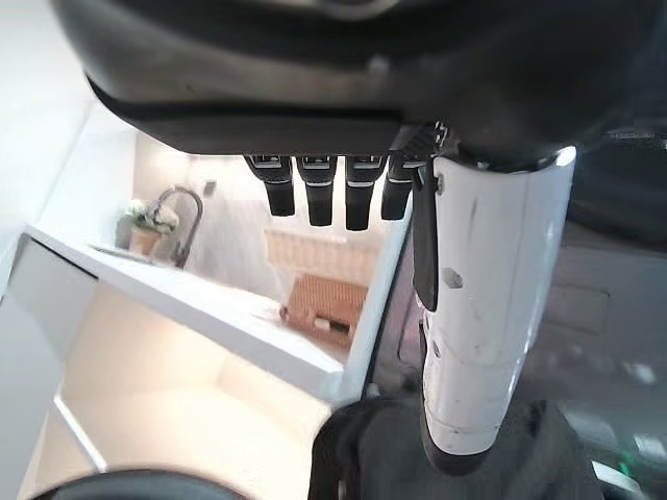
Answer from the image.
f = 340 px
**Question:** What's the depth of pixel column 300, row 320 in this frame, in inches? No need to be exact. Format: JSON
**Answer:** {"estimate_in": 27}

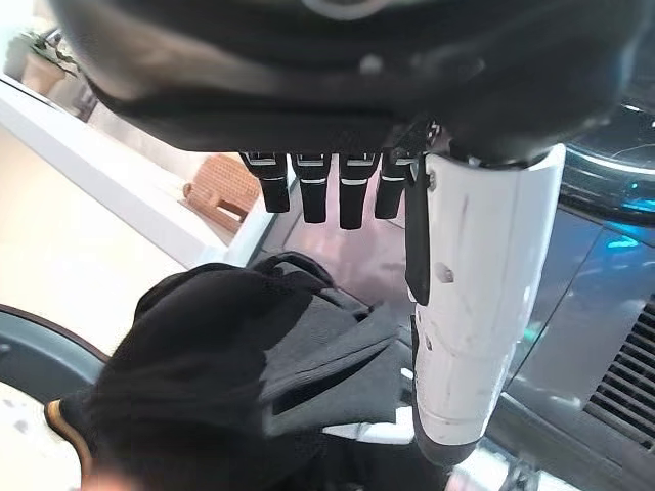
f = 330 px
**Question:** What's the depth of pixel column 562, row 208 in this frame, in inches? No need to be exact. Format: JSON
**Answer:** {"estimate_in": 12}

